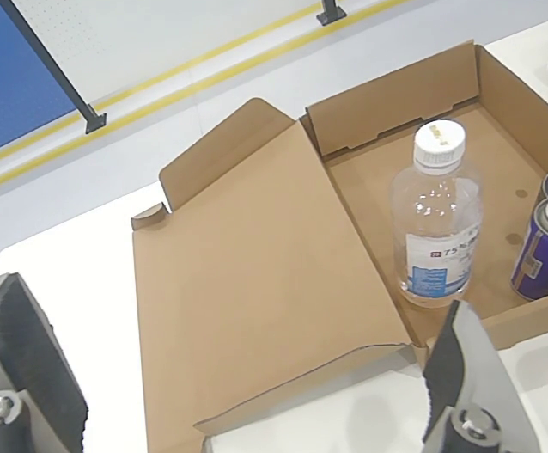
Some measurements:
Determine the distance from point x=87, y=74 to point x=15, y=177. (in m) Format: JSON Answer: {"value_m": 0.73}
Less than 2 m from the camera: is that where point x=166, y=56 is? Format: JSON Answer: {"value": false}
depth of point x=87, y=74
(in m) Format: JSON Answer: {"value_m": 2.33}
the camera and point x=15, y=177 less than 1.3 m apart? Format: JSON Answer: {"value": false}
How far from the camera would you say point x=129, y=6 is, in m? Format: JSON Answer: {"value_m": 2.15}
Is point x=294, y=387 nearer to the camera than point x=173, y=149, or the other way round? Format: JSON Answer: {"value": "point x=294, y=387"}
